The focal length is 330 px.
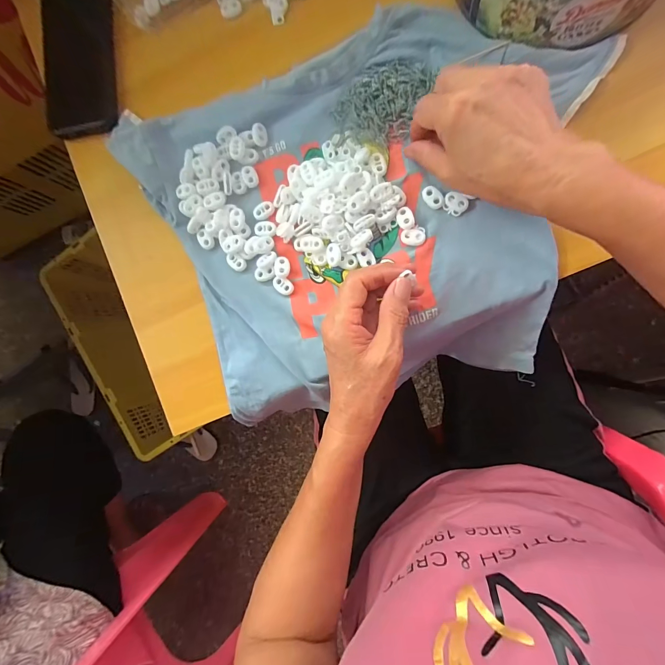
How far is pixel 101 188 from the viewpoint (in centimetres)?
36.8

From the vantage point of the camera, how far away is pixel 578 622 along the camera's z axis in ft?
0.575

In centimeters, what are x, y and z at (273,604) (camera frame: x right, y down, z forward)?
(-4.9, 22.8, 27.9)

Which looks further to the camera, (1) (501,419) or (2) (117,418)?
(2) (117,418)

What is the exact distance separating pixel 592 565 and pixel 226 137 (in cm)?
44.8

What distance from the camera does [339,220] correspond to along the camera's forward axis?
0.313 m

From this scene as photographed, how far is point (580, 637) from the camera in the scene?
0.562ft

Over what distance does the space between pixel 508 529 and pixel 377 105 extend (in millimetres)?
384

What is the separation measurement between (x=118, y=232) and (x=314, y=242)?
0.229 metres

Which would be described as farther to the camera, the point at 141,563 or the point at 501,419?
the point at 141,563

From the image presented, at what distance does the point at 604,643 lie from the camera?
0.166m

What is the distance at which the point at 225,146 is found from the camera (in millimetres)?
342

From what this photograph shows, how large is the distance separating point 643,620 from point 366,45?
0.458m

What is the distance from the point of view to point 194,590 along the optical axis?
3.157 ft

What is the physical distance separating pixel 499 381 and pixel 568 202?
218mm

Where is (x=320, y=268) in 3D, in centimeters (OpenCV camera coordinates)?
(-1.1, -6.3, 32.8)

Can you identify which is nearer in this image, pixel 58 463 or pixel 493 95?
pixel 493 95

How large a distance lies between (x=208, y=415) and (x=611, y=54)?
1.740 ft

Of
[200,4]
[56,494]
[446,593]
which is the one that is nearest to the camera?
[446,593]

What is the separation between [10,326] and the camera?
3.340ft

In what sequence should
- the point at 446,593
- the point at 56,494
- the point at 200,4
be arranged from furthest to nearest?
the point at 56,494, the point at 200,4, the point at 446,593

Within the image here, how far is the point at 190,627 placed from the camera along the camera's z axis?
0.945 metres

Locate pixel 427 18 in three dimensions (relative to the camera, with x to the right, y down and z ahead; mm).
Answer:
(87, -287, 305)
